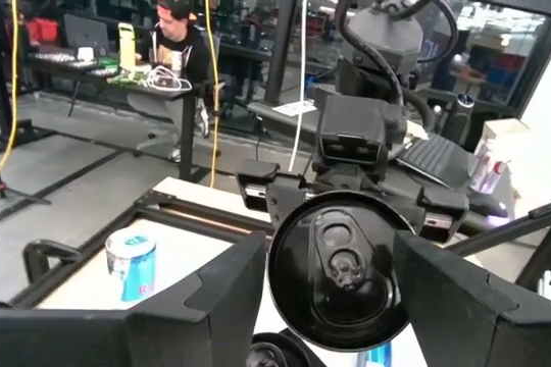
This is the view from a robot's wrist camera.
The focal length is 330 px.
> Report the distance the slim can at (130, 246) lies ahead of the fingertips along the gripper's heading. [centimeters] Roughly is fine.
23 centimeters.
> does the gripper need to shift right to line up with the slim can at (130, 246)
No.
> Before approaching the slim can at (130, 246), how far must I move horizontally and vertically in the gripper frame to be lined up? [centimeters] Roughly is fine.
Left 20 centimeters, down 13 centimeters.
